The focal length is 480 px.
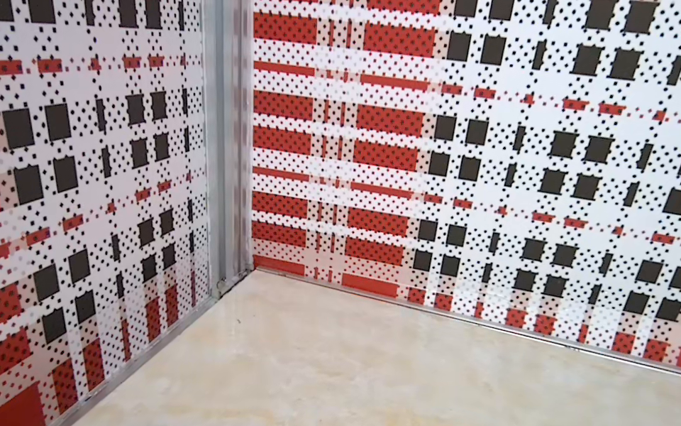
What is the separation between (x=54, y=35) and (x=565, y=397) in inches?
17.63

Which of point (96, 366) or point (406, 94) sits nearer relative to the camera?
point (96, 366)

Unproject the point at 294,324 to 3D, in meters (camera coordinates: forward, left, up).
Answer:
(0.452, 0.045, -0.102)

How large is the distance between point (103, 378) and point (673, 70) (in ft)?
1.772

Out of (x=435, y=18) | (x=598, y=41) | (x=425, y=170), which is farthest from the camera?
(x=425, y=170)

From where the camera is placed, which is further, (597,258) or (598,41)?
(597,258)

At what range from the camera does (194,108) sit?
48.4cm

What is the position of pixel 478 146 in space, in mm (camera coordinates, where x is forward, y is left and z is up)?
(486, -136, 58)

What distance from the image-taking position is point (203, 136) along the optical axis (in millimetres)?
502

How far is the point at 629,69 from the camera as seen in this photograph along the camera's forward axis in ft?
1.413

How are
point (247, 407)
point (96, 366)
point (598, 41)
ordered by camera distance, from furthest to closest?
point (598, 41) > point (96, 366) > point (247, 407)

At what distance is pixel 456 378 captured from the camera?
387mm

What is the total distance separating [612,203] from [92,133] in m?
0.456

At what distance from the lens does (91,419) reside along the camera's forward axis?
0.315 meters

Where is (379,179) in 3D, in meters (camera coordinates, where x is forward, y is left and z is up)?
(0.527, -0.042, 0.031)

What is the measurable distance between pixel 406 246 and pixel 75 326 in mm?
334

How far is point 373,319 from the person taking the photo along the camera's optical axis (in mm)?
471

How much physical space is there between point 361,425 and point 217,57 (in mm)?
364

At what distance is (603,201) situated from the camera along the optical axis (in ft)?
1.520

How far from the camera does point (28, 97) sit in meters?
0.314

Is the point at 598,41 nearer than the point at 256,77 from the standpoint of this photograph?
Yes

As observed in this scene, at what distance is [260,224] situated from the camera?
58.6 cm

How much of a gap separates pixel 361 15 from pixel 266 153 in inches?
6.67
